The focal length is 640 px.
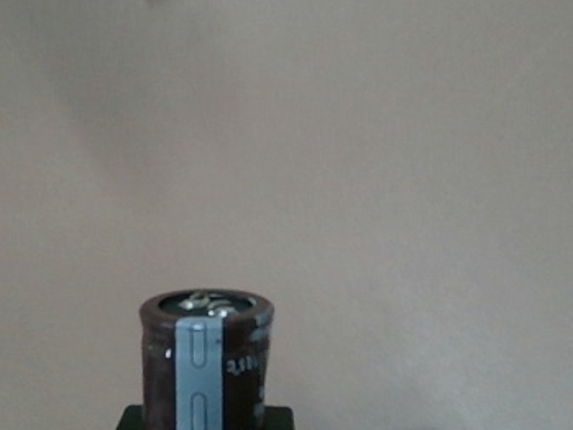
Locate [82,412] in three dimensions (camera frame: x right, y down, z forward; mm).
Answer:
(-114, 110, 345)

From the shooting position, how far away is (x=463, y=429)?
355 mm

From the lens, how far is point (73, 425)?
346mm

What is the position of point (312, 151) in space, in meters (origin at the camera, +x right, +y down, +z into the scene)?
(0.013, -0.032, 0.325)

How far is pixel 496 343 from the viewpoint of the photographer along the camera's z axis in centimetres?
34.7

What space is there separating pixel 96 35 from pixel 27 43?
0.035 m

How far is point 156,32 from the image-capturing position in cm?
31.2

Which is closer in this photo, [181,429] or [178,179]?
[181,429]

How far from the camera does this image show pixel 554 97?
1.067 feet

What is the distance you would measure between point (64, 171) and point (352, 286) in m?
0.161

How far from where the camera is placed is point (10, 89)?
314 millimetres

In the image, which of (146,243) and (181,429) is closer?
(181,429)

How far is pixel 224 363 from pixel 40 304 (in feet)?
0.779

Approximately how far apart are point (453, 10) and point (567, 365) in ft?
0.645

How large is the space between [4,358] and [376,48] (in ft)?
0.843

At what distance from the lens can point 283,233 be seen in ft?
1.089

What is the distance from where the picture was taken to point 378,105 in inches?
12.70

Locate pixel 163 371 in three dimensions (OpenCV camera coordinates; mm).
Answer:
(-26, 33, 130)

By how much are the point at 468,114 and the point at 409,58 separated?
0.134 ft

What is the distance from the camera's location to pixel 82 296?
1.095 ft

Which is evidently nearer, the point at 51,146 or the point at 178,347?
the point at 178,347
